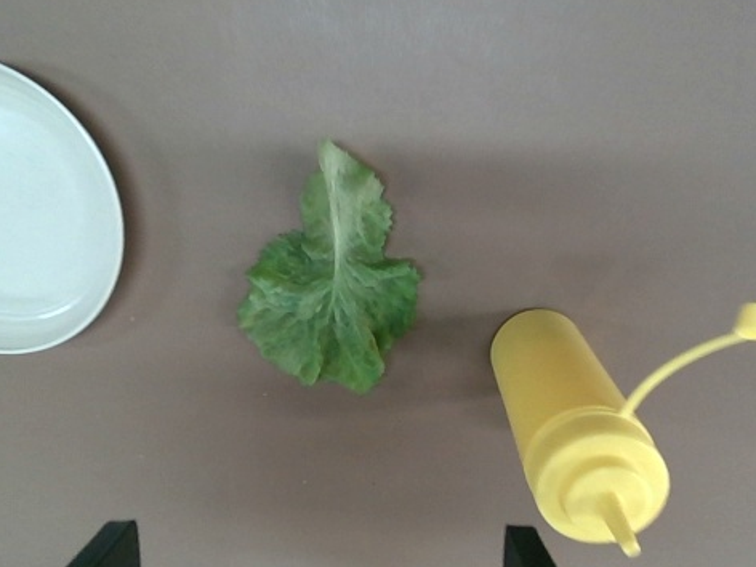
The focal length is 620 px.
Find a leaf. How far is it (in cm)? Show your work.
Location: (327, 305)
Opposite edges: (287, 372), (385, 201)
Size in the image = √((385 - 287)² + (372 - 201)²) = 197 px
Physical size ≈ 14.2 cm
Depth = focal length × physical size / size in the image = 620 × 14.2 / 197 = 44.7 cm
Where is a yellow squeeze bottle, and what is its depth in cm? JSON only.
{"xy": [595, 468], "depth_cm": 27.8}
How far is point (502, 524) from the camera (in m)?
0.498
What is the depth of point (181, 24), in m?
0.376
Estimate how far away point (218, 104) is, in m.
0.392
